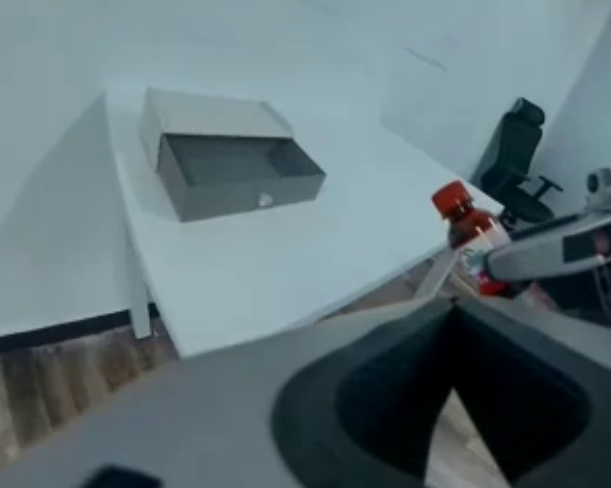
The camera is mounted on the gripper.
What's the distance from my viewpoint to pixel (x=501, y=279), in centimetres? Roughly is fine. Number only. 19
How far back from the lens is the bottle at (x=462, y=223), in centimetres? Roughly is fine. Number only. 22
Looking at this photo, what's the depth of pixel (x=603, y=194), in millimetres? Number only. 164
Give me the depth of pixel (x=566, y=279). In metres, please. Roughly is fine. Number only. 0.19
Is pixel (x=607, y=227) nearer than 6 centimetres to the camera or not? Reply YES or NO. NO
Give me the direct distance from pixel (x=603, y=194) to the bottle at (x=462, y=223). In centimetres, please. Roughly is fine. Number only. 12
